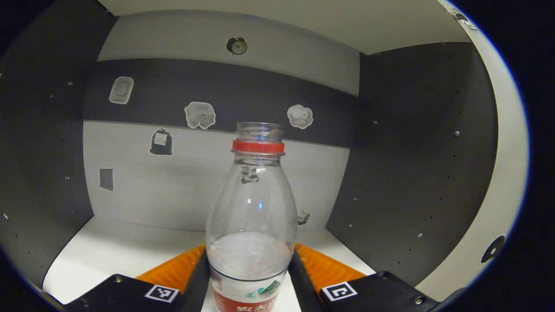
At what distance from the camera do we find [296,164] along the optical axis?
0.33m

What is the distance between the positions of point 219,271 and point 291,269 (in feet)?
0.16

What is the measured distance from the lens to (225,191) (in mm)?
96

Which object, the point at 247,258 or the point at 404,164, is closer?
the point at 247,258

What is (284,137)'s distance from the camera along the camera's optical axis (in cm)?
30.6

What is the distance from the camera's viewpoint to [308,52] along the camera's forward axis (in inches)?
10.93

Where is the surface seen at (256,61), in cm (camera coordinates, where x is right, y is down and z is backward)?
(-2.7, -16.7, -25.3)

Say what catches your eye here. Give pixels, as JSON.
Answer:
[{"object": "red neck ring", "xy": [259, 148]}]

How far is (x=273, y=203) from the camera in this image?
0.09m

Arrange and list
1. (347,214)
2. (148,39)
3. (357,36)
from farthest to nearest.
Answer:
(347,214) → (357,36) → (148,39)

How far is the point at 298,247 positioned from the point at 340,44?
38.7 centimetres

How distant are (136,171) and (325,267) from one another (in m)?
0.29

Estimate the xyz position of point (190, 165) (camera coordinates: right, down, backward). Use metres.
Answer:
(-0.135, 0.017, -0.266)

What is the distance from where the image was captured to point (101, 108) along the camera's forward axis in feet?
0.58

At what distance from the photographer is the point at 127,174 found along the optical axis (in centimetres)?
22.8

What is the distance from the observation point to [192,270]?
8.3 cm

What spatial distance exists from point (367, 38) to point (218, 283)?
0.41 metres

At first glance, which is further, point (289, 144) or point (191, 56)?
point (289, 144)
